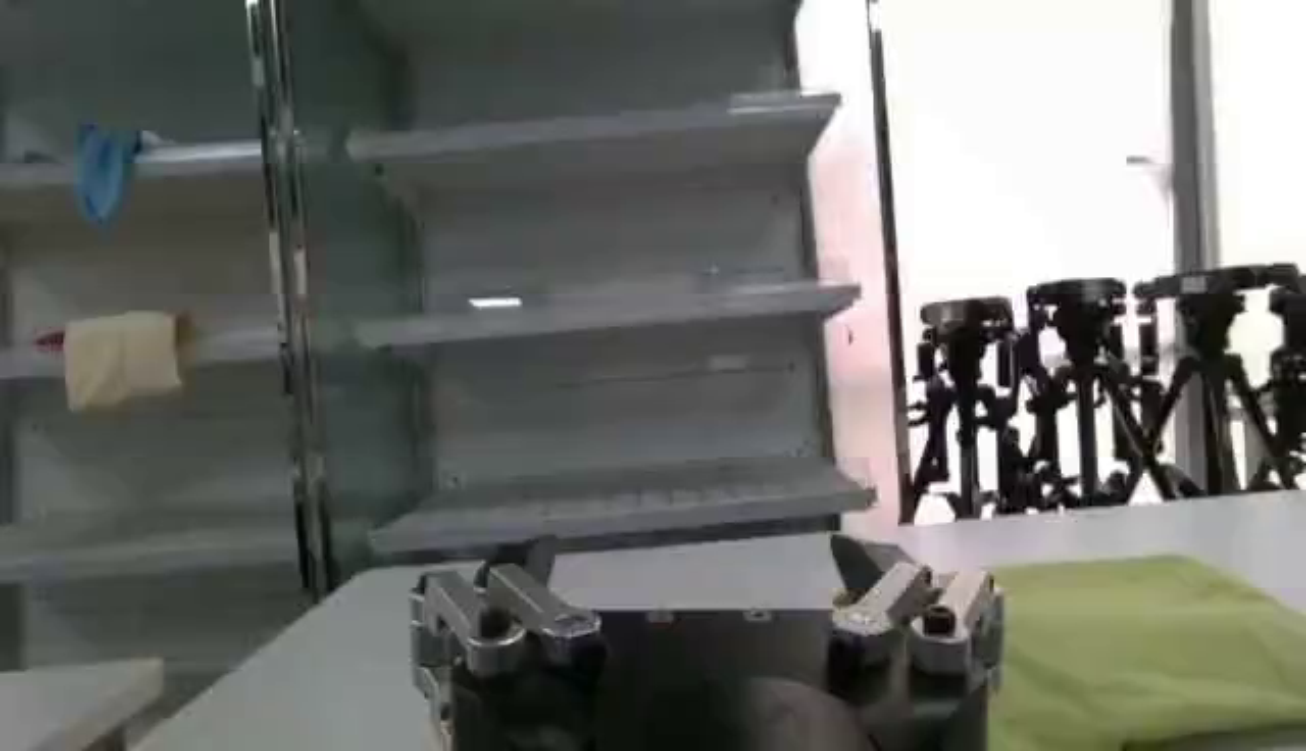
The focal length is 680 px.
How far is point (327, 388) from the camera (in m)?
1.099
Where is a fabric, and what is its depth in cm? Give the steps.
Pixel: (119, 347)
Edges: (65, 366), (177, 354)
Size in pixels = √((177 − 65)² + (366 − 354)²) = 113 px
Actual size ≈ 18.4 cm
Distance from the camera = focal length × actual size / size in pixels = 680 × 18.4 / 113 = 110.7 cm
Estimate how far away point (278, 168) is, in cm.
105.5
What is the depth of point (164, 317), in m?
1.165
